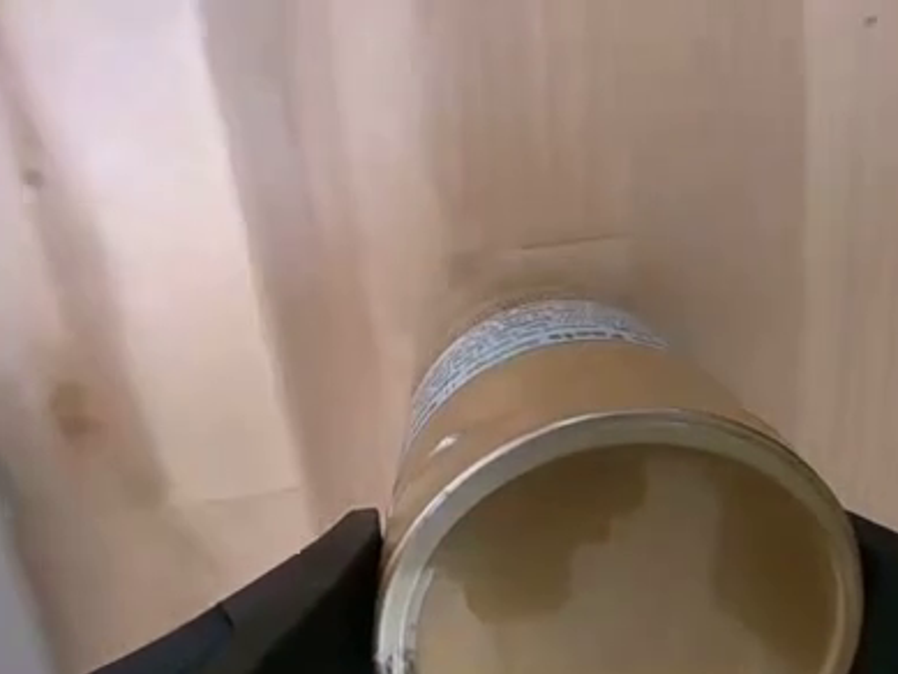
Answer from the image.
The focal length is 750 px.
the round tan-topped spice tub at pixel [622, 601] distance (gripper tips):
26 millimetres
